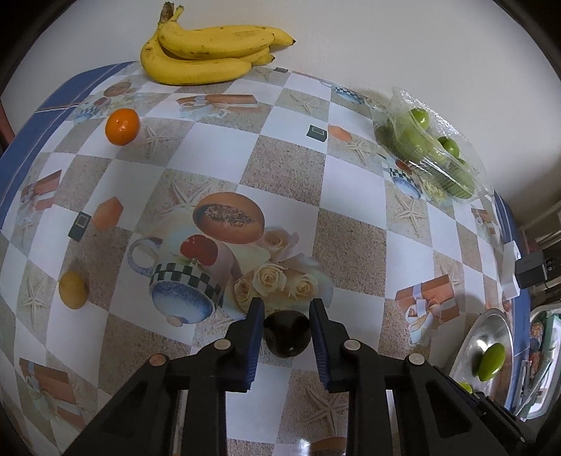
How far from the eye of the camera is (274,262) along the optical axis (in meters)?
0.15

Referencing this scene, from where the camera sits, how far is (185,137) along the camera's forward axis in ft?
0.55

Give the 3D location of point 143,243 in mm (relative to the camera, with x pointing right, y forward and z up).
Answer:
(-100, 129, 2)

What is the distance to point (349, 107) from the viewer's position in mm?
247

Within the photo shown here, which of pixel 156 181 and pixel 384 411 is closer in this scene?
pixel 384 411

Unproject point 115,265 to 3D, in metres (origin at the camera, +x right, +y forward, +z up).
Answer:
(-0.120, 0.119, -0.013)

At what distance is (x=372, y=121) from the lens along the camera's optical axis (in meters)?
0.25

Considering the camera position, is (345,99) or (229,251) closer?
(229,251)

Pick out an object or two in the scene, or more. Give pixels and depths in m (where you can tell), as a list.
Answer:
- lone orange (122, 126): 0.130 m
- small yellow fruit (72, 289)
- tabletop (281, 182): 0.170 m
- dark round fruit (288, 333): 0.111 m

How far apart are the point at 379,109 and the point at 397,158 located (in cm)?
12.0

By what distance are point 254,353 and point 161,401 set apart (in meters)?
0.04

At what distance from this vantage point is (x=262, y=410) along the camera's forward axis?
110 millimetres

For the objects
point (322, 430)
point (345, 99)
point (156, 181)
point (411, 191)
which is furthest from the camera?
point (345, 99)

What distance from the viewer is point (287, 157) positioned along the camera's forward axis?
181 millimetres

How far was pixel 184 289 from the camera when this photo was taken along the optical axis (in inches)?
4.99

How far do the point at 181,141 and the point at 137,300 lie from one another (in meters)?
0.14

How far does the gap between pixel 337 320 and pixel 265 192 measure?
0.11 meters

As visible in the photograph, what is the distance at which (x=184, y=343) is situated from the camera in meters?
0.12
